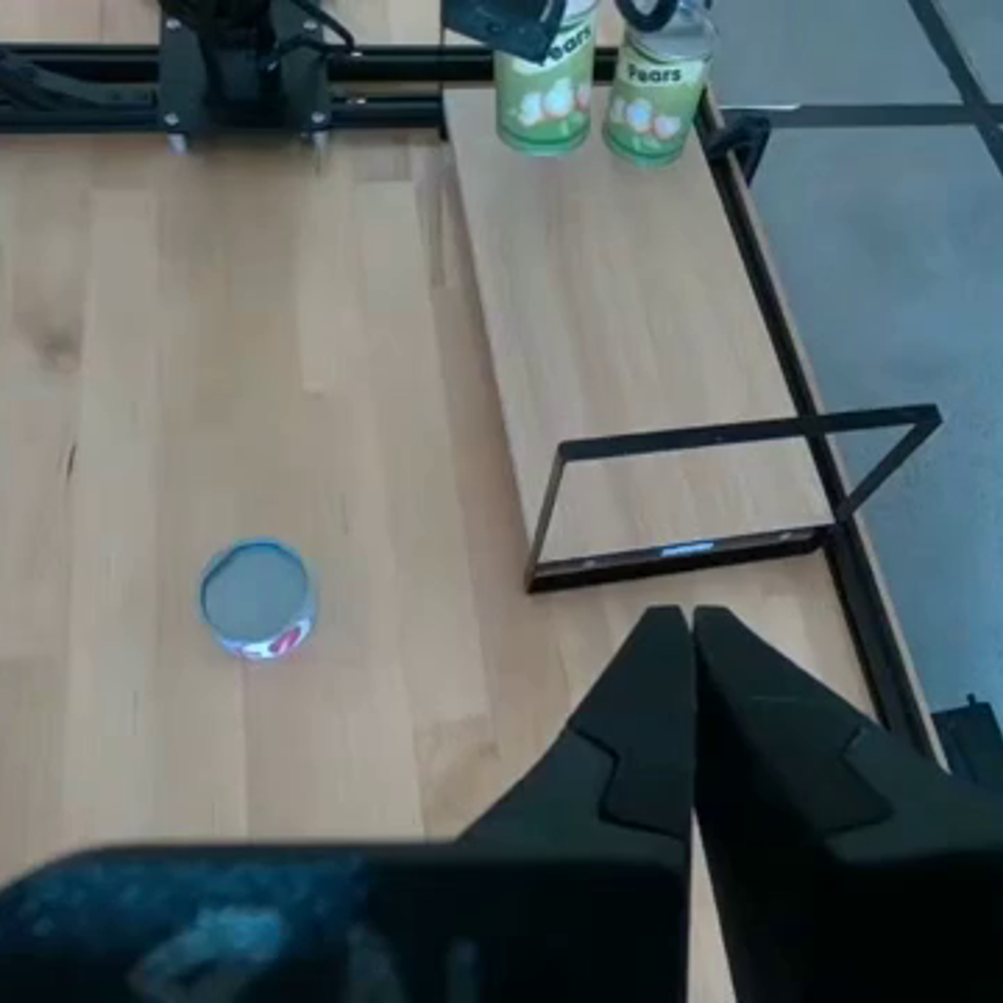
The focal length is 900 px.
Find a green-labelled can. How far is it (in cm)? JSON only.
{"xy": [544, 87], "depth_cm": 59.1}
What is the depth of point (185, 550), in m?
0.56
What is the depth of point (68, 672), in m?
0.51
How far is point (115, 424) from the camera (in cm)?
58.5
